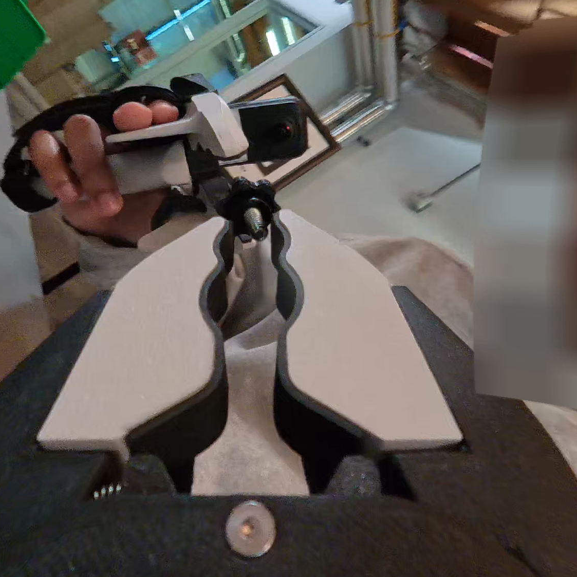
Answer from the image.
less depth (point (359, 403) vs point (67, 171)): Point (359, 403)
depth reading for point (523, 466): 6.6 centimeters
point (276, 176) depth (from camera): 94.2 centimeters
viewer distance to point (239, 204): 14.1 centimeters
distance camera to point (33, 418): 6.7 centimeters
